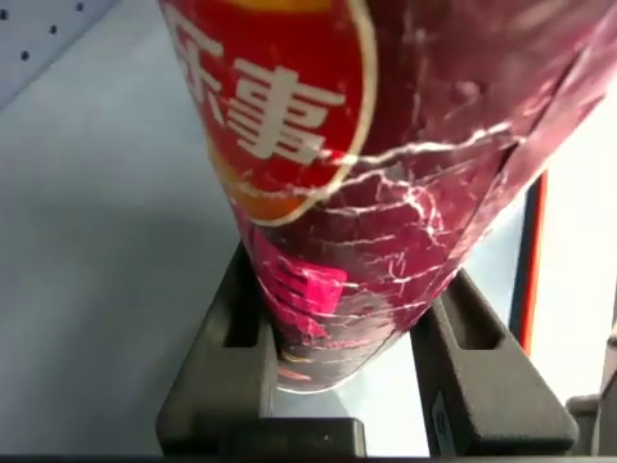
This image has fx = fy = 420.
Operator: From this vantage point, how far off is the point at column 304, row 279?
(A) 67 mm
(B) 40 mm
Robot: (A)
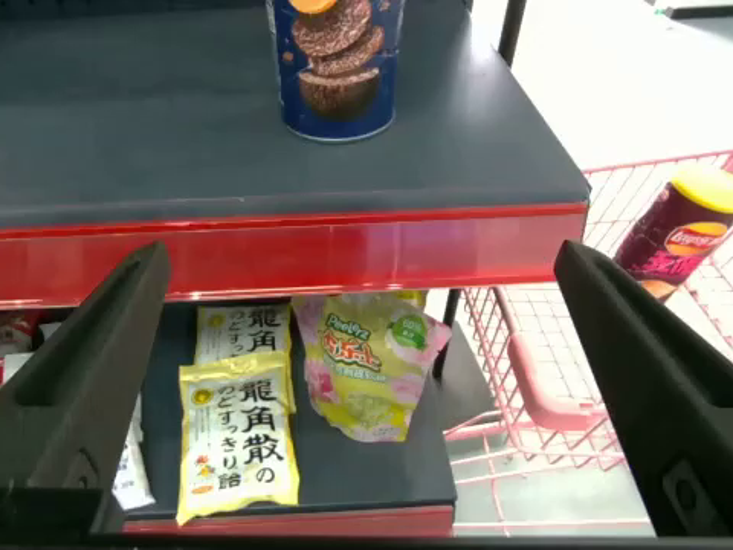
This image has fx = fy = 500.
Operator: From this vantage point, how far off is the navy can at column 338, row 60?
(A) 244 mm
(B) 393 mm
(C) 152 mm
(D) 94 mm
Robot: (A)
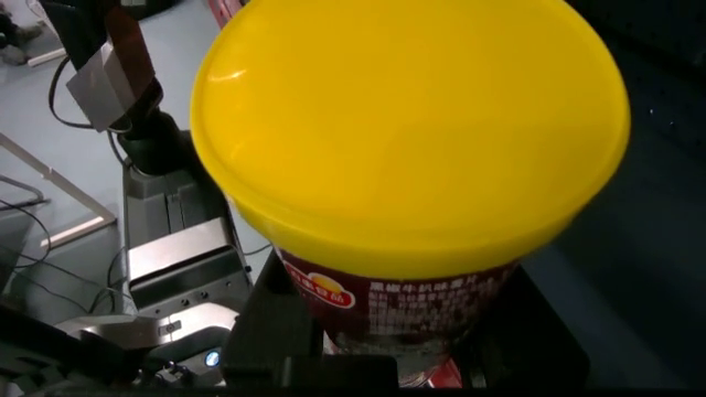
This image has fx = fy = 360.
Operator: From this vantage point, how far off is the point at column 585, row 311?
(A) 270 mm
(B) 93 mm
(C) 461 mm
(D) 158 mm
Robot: (A)
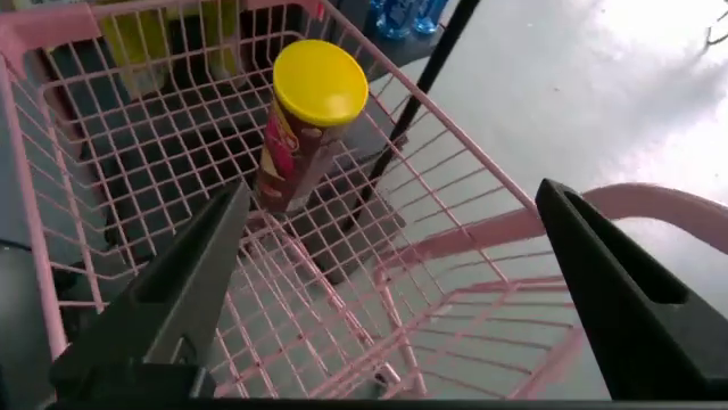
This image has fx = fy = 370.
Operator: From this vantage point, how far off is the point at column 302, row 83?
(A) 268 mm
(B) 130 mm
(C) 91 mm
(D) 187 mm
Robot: (A)
